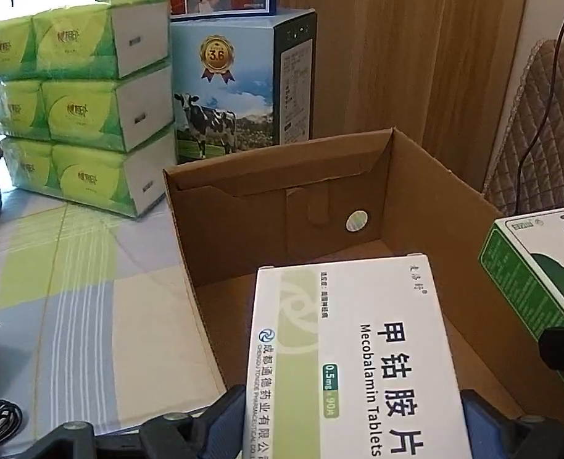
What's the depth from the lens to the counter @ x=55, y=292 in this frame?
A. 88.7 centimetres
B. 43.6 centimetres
B
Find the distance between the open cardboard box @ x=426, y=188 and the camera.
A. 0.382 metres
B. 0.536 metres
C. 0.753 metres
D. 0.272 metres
A
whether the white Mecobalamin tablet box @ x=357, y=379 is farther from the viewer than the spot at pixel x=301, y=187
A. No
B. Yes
A
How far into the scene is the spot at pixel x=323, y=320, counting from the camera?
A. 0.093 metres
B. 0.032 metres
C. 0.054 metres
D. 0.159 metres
D
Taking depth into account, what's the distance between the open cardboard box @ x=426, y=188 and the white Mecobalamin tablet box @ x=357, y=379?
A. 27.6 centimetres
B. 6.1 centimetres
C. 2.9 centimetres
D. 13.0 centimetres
A
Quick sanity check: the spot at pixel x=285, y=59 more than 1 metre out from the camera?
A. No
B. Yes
A
